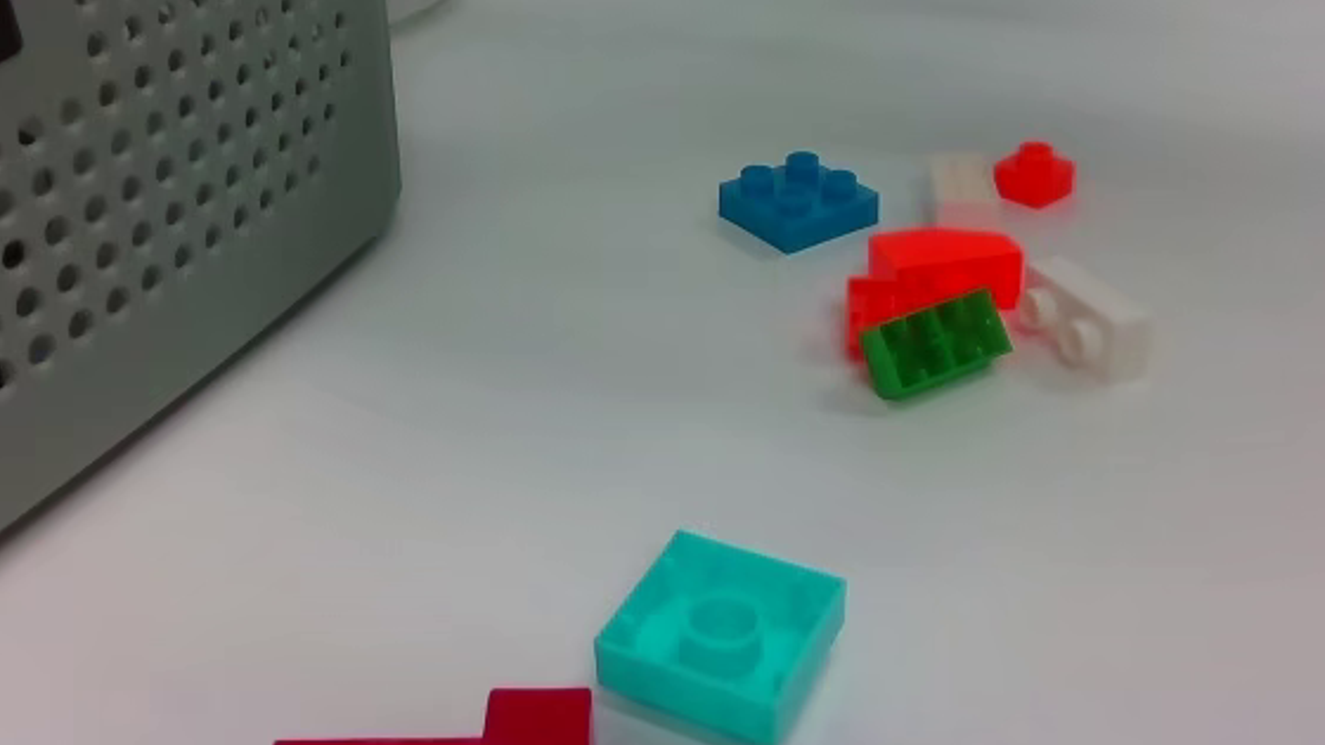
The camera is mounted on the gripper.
Check whether the width of the blue block at (722,637) is under 0.65 in. Reply YES or NO.
NO
From this vantage point, how far off is the blue block at (722,637)? Give it in inches.
9.3
